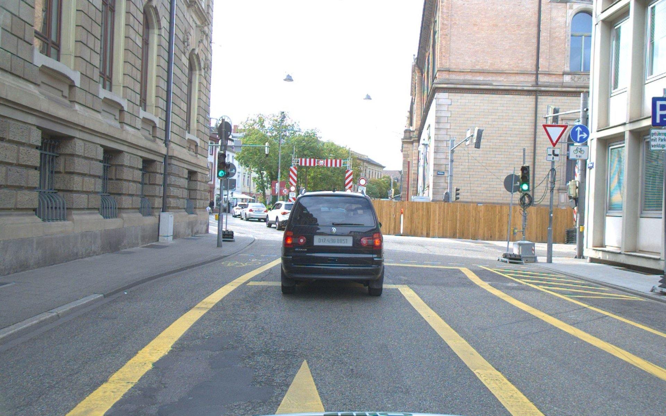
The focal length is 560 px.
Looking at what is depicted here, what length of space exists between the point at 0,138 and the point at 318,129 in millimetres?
58630

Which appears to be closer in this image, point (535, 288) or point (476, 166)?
point (535, 288)

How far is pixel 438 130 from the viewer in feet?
125

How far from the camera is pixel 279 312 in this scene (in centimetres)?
793

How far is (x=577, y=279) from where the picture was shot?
13.7 metres

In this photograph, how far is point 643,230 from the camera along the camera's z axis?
1622 cm

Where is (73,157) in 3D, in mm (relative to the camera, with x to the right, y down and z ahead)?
(-6024, -1024, 12704)

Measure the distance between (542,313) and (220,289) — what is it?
5.37 m

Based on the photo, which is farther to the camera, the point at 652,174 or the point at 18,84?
the point at 652,174

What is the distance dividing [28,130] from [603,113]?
54.6 ft

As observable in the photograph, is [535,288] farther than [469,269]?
No

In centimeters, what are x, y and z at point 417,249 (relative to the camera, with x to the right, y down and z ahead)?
(314, 169, 2241)

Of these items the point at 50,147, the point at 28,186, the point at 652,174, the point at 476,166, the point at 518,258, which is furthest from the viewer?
the point at 476,166

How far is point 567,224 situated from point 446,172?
870 cm

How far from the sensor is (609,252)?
687 inches

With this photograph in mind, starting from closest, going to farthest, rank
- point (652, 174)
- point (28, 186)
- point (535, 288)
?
point (28, 186)
point (535, 288)
point (652, 174)

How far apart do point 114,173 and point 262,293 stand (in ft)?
27.8

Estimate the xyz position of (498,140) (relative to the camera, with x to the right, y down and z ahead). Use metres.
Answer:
(10.87, -4.11, 37.93)

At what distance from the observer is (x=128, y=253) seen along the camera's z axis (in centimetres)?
1474

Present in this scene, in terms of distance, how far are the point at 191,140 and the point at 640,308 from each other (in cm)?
1867

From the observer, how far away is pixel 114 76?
1602 centimetres

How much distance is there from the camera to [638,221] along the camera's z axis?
1650 cm

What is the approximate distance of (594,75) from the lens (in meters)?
18.9
